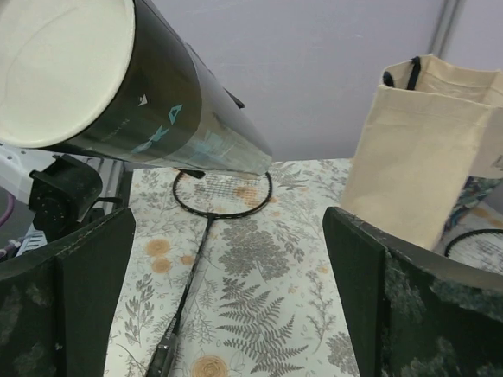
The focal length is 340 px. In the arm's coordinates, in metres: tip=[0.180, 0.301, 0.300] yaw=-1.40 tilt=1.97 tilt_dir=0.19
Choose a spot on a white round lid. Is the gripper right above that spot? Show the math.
White round lid: at (42, 30)
Where the gripper would land: below the picture
Gap right in the picture ~ -0.061 m
Gap up in the picture ~ -0.009 m (as if seen from straight overhead; perspective puts the point's pixel above the landing spot)
Picture right, in the arm's axes = (cos(yaw), sin(yaw)) = (cos(-1.40), sin(-1.40)) = (0.170, -0.985)
Picture up, in the arm's axes = (-sin(yaw), cos(yaw)) = (0.985, 0.170)
Move = gap right * picture right + gap up * picture up = -0.061 * (0.170, -0.985) + (-0.009) * (0.985, 0.170) = (-0.019, 0.059) m
Goal = tip + move = (0.180, 0.301) + (-0.019, 0.059) = (0.161, 0.360) m
Length of the move = sqrt((-0.019)**2 + 0.059**2) = 0.062 m
Lined up (within 0.02 m)? 0.062 >= 0.02, so no
